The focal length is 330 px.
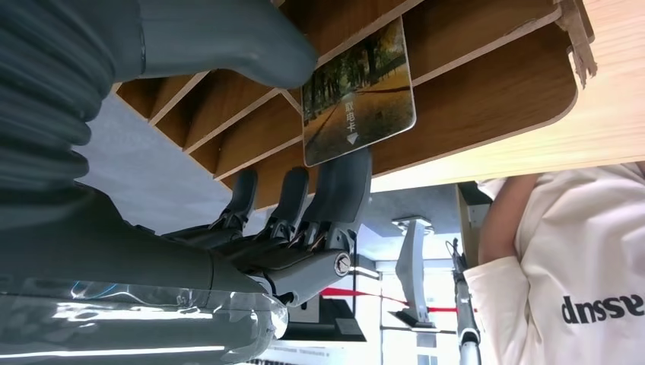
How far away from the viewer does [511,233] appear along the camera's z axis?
75.5cm

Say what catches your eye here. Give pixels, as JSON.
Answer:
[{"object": "card", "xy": [357, 92]}]

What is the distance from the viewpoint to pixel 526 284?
70.6 centimetres
